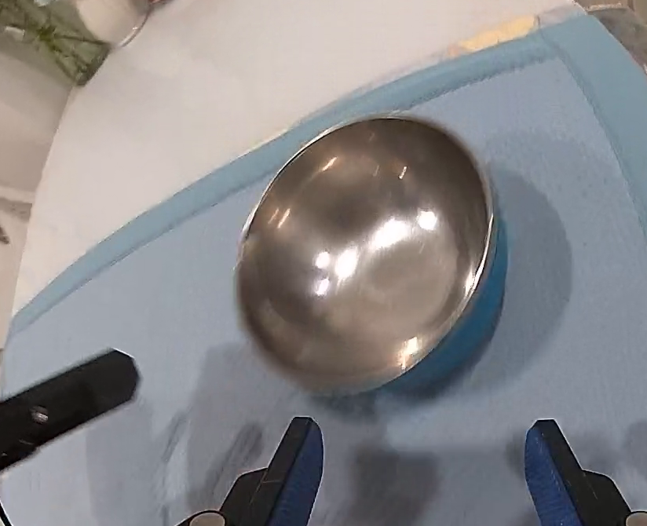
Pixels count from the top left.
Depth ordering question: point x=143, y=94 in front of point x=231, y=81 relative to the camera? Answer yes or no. no
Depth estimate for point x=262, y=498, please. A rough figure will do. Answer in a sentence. Point x=262, y=498 is at a depth of 8 centimetres.
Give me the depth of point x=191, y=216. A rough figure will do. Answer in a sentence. The camera is separated from point x=191, y=216 by 38 centimetres.
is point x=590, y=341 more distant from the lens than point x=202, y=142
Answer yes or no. no
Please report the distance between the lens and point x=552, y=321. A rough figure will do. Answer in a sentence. From where the picture was taken, point x=552, y=321 is about 20 centimetres away.
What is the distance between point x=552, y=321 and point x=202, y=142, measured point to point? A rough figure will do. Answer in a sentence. As the crow flies, point x=552, y=321 to point x=202, y=142 is 34 centimetres.
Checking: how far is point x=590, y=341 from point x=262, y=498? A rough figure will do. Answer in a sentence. A straight line from point x=590, y=341 to point x=262, y=498 would be 16 centimetres long.
